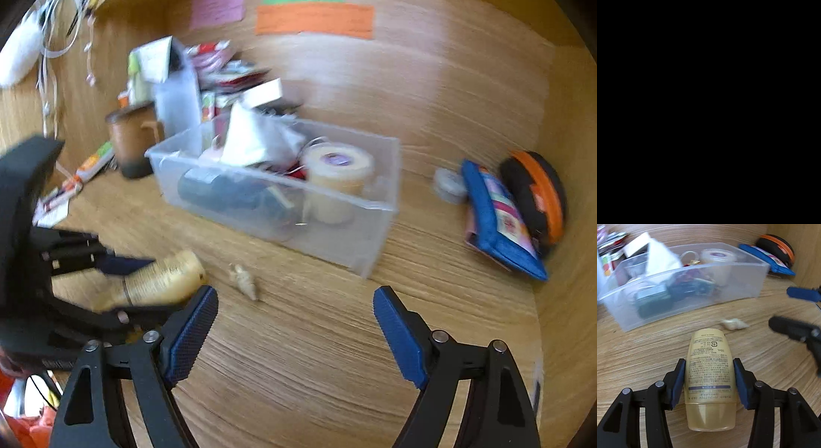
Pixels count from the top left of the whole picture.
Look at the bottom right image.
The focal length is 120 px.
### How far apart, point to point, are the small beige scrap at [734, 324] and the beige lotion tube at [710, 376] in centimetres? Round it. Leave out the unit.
9

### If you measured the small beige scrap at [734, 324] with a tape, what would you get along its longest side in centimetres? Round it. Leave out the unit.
4

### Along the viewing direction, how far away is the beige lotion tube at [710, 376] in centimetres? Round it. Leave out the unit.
9

